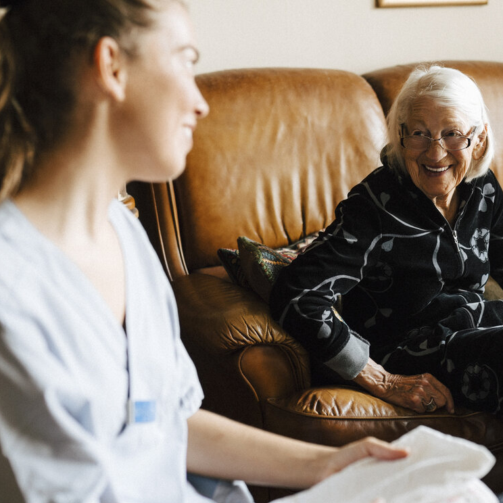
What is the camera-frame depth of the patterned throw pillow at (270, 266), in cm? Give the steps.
Opposite edges: (216, 251), (303, 250)
True size across the line of sight ≈ 21.7 cm
Apparent size = sqrt((303 - 216)^2 + (251 - 250)^2) = 87 px
Focal length ≈ 740 px
Distance from the camera = focal length * true size / apparent size = 740 * 21.7 / 87 = 184.6 cm
